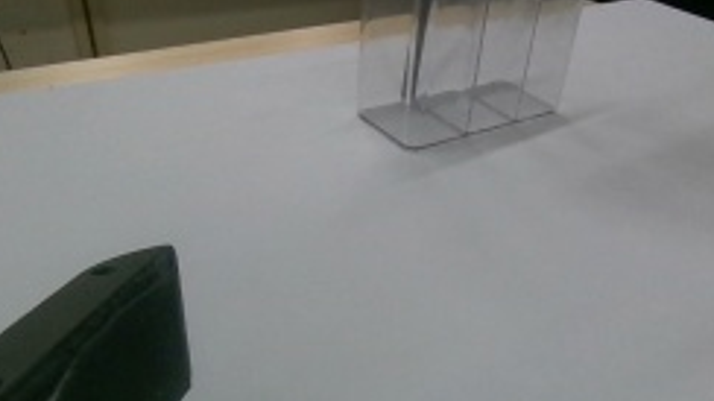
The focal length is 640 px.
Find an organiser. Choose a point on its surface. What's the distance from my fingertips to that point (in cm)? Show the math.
Where the fingertips would meet: pixel (467, 270), depth ≈ 11.4 cm
Organiser: pixel (466, 45), depth ≈ 34.0 cm
Forward = object depth - fingertip depth = 34.0 - 11.4 = 22.6 cm
Right of the fingertips ≈ 1.9 cm
Down from the fingertips ≈ -10.6 cm
Straight-line distance = sqrt(forward^2 + right^2 + down^2) = sqrt(22.6^2 + 1.9^2 + (-10.6)^2) = 25.0 cm
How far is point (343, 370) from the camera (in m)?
0.22
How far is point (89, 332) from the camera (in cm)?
6.8
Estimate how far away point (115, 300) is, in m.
0.07
